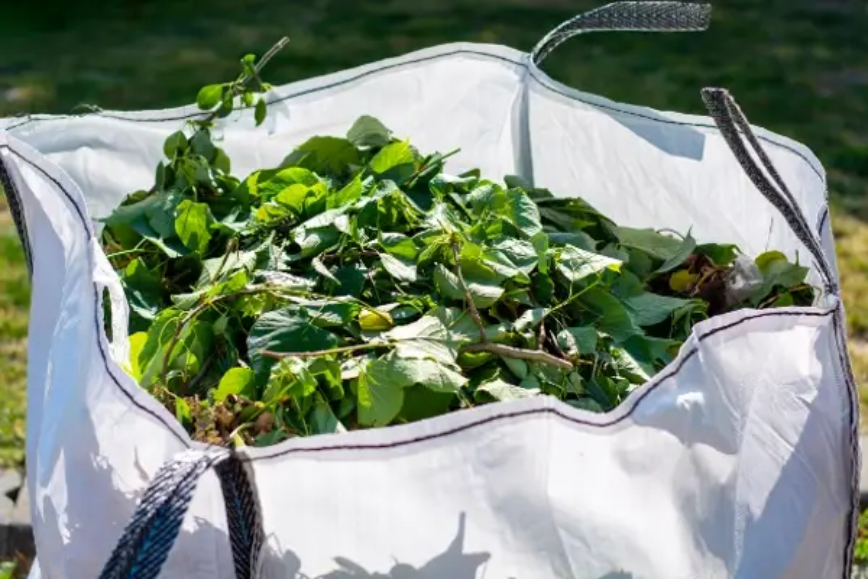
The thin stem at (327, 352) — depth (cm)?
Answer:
221 centimeters
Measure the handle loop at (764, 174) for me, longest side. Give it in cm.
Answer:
29 centimeters
